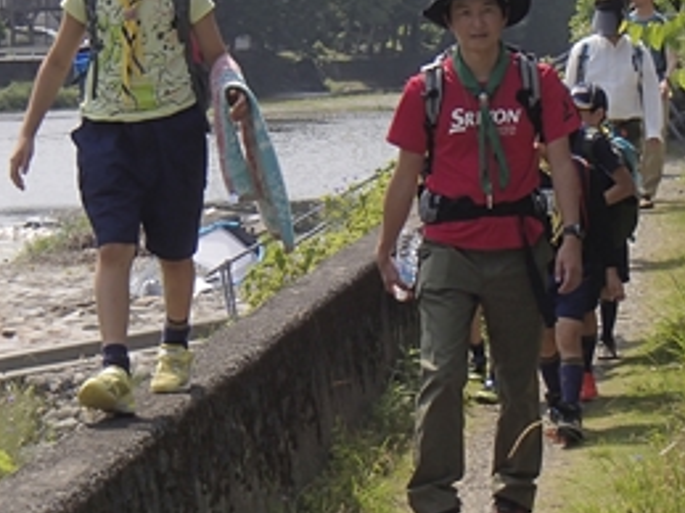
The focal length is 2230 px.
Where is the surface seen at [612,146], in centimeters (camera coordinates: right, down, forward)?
(116, -47, 959)

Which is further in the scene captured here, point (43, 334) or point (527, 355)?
point (43, 334)

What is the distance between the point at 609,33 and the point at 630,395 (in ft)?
12.4

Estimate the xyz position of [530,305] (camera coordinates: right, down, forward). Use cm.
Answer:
(59, 15, 703)

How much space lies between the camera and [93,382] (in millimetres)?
6163

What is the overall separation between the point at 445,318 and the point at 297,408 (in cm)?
119

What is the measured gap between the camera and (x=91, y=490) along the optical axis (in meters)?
5.40

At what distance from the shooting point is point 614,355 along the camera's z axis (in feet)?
36.5

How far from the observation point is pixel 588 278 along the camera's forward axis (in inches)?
364

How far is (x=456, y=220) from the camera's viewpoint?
6.94 metres

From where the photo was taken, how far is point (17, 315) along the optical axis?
20267 mm

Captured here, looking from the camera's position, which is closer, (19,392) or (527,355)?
(527,355)

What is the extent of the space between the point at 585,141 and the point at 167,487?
3921 millimetres

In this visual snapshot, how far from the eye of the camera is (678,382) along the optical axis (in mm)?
9949

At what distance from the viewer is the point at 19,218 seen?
126 feet

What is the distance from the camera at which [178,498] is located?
20.2 ft

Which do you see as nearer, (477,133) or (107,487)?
(107,487)

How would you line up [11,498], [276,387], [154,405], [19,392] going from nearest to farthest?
[11,498] → [154,405] → [276,387] → [19,392]

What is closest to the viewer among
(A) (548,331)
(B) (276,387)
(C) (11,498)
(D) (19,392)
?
(C) (11,498)

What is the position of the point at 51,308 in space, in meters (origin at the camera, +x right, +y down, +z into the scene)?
(-2.74, 0.49, 20.91)

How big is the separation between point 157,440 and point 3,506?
946mm

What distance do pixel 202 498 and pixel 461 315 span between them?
109 cm

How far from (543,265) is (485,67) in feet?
2.19
